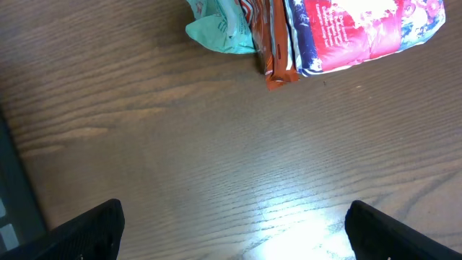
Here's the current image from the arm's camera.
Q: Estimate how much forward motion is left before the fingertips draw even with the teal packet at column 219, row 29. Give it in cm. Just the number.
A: 17.3
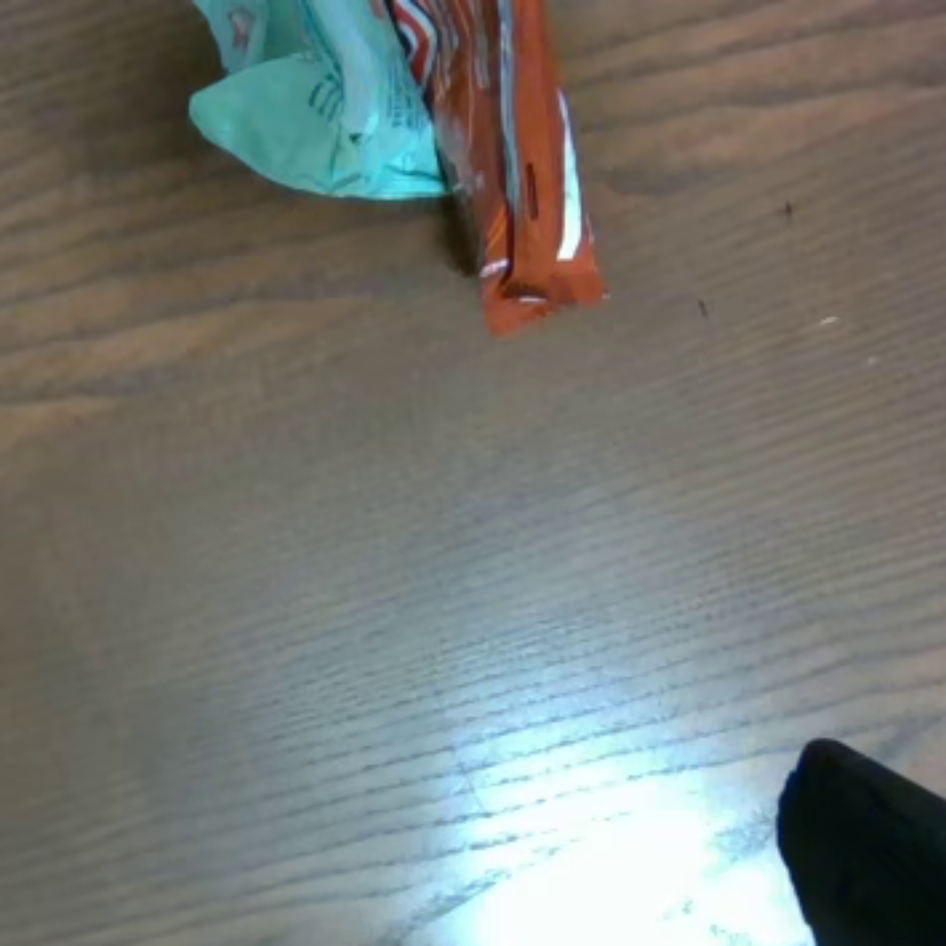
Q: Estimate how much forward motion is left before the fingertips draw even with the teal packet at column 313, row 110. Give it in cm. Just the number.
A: 17.3
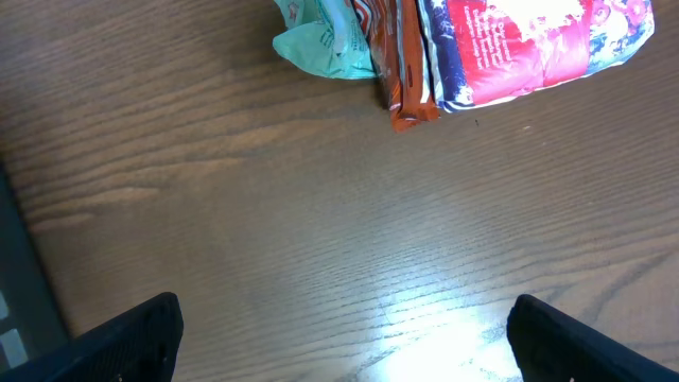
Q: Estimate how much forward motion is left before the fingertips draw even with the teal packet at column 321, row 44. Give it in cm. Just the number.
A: 17.3
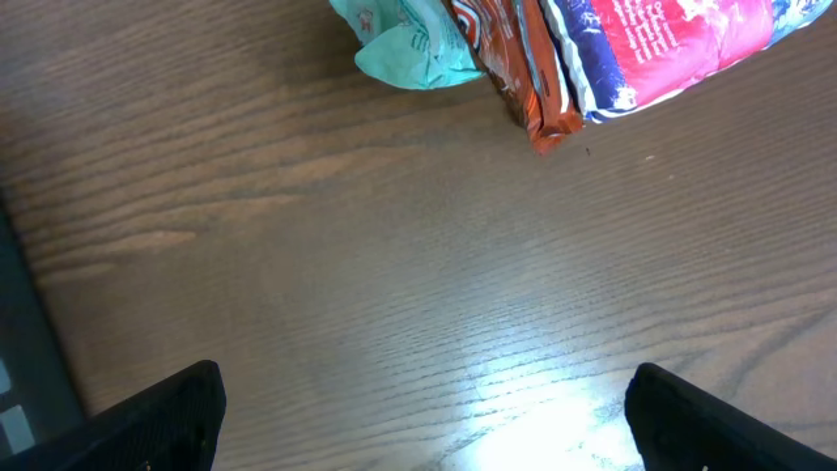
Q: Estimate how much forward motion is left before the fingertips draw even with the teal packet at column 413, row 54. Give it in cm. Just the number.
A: 16.9
